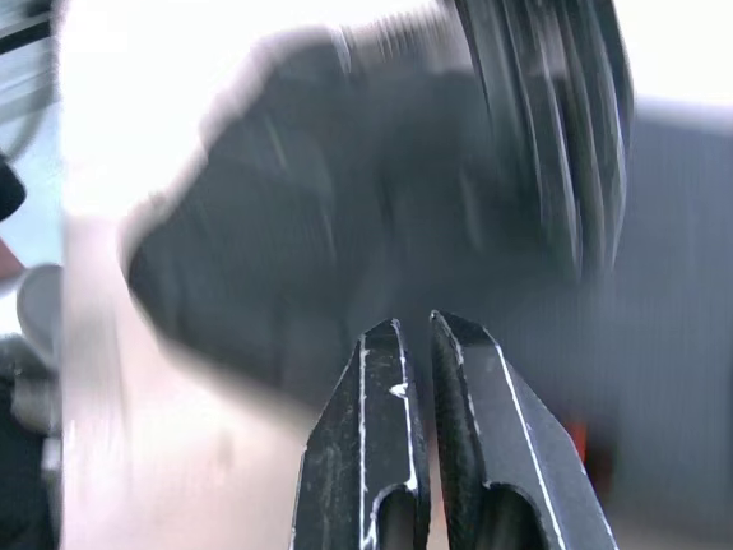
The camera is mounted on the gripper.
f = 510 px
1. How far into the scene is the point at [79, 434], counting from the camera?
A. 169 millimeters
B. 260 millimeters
A
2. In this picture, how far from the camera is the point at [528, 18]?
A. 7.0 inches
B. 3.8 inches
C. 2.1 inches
B
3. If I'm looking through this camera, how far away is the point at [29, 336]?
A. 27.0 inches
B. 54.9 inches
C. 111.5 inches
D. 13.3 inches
D
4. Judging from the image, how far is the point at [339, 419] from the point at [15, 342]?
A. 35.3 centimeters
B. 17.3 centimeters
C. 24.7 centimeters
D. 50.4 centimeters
A
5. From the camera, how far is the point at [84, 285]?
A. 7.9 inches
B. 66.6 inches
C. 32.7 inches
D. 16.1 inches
A
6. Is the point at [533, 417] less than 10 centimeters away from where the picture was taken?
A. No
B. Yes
B
